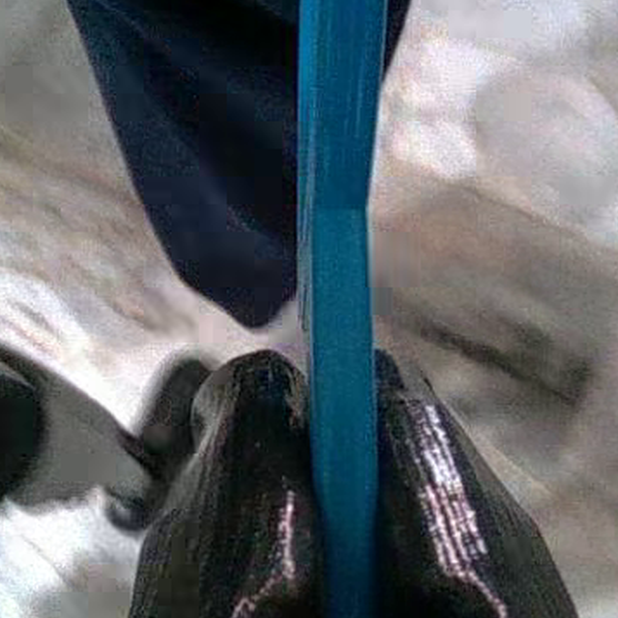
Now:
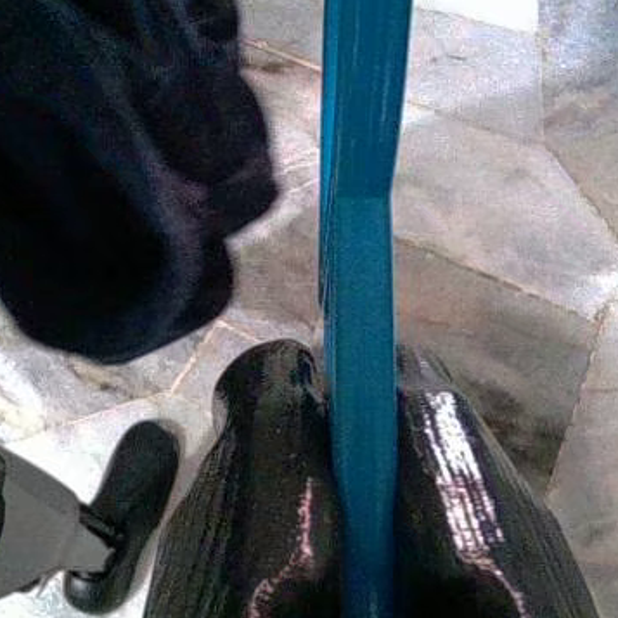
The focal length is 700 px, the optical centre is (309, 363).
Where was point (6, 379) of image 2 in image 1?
[53, 317]
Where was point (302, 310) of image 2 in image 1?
hidden
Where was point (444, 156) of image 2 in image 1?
[482, 90]
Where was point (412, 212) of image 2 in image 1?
[448, 148]
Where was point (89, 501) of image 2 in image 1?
[129, 426]
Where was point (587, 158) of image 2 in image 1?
out of view
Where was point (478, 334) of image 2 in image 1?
[514, 273]
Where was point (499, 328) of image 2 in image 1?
[534, 264]
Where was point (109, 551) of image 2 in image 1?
[149, 479]
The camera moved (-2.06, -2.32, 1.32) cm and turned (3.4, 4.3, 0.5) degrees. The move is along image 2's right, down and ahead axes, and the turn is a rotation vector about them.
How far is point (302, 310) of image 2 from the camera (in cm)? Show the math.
Same point in image 1: hidden, so can't triangulate
Depth by eye ≈ 72.5 cm
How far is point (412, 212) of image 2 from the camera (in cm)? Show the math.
Same point in image 1: (448, 148)
Lens distortion: small
Corrected for the turn = (448, 148) rotated by (-3.4, -4.3, -0.5) degrees = (391, 194)
Shift in x = 391 − 412 = -21 px
Pixels from centre = 391 − 309 = 82 px
Depth = (focal length × move right − pixels from centre × move ahead) / shift = (700 × (-2.06) − 82 × 1.32) / (-21) = (-1442 − 108.24) / (-21) = -1550.24 / (-21) = 73.8 cm
